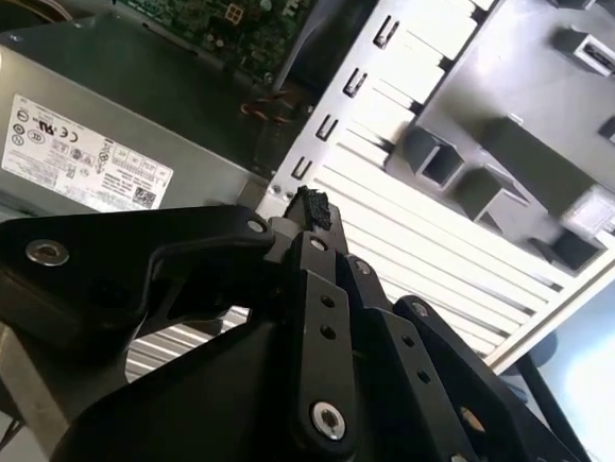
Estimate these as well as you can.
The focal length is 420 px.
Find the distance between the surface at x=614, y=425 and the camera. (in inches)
The camera depth at the surface at x=614, y=425 is 78.4 inches.
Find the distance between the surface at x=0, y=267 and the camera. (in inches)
The camera depth at the surface at x=0, y=267 is 2.5 inches.
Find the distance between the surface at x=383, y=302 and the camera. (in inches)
The camera depth at the surface at x=383, y=302 is 4.3 inches.
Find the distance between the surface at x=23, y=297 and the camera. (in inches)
The camera depth at the surface at x=23, y=297 is 2.5 inches.
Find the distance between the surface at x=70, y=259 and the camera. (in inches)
The camera depth at the surface at x=70, y=259 is 2.8 inches.
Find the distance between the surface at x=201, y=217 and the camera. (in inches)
The camera depth at the surface at x=201, y=217 is 3.9 inches.
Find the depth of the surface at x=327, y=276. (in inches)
The camera is separated from the surface at x=327, y=276 by 4.1 inches.
